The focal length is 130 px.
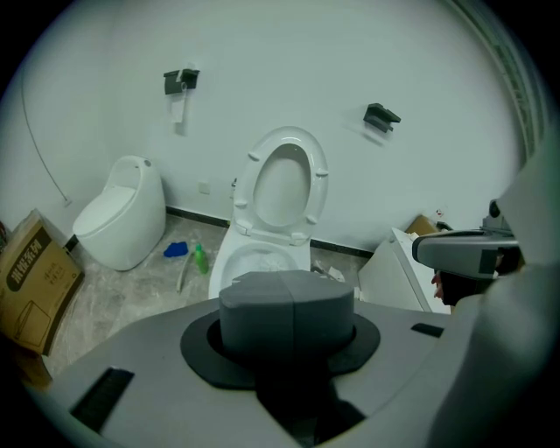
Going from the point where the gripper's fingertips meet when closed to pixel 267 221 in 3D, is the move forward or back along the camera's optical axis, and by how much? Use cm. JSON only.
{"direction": "forward", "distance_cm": 42.4}

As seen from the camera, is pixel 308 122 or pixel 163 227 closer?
pixel 308 122

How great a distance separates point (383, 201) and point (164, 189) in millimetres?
1752

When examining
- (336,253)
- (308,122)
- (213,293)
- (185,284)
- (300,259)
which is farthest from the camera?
(336,253)

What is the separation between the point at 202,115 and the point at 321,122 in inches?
26.92

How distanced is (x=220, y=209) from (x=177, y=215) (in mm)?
476

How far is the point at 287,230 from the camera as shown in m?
0.559

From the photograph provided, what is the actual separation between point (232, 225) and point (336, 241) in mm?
897

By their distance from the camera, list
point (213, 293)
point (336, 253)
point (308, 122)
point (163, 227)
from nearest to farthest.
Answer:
point (213, 293), point (308, 122), point (163, 227), point (336, 253)

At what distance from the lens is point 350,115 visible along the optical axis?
54.2 cm

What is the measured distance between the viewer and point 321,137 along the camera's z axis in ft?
2.102

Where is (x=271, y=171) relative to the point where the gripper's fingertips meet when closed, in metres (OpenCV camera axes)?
(-0.040, -0.266, 0.387)

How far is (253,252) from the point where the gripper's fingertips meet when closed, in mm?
515

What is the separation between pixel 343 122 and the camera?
22.63 inches

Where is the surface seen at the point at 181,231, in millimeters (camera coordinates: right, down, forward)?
(-807, 44, 943)

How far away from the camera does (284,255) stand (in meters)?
0.569

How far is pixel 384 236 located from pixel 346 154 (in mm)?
853

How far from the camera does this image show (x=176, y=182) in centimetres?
84.6

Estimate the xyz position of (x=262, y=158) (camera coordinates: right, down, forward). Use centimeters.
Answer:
(-6.3, -24.0, 43.8)

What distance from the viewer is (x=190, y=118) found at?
0.580 metres

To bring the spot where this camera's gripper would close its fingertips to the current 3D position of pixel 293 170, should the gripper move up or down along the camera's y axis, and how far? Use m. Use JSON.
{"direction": "up", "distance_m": 0.275}

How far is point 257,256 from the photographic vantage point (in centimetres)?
63.3

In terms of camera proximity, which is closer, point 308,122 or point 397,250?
point 308,122

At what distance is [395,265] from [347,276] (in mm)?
418

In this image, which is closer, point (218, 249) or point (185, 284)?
point (185, 284)

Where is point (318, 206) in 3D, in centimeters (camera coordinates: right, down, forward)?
(15.5, -8.0, 51.0)

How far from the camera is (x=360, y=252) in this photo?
116.2 centimetres
